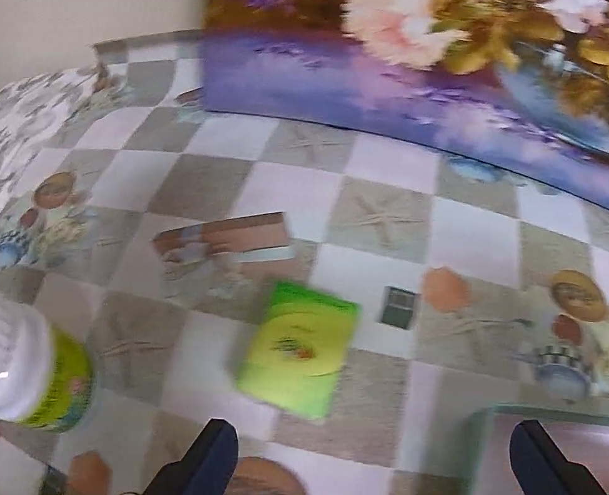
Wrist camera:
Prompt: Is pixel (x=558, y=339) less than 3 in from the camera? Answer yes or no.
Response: no

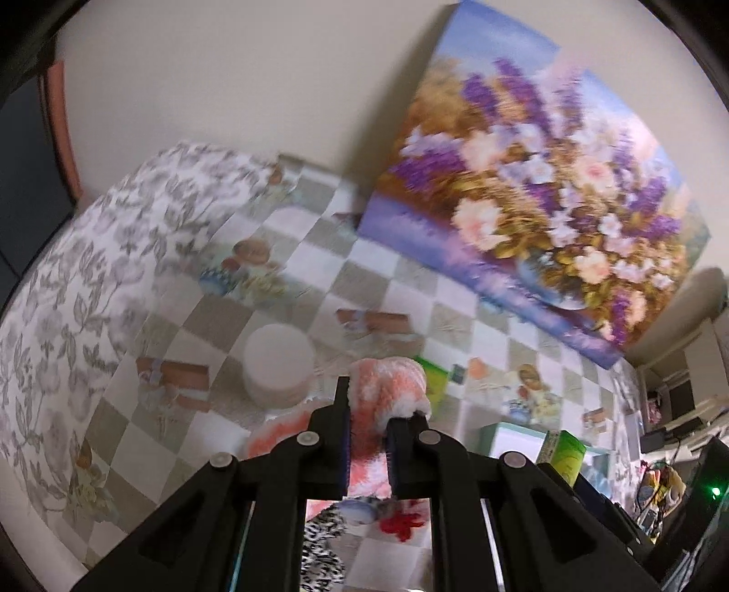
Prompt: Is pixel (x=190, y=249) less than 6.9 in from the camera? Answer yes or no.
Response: no

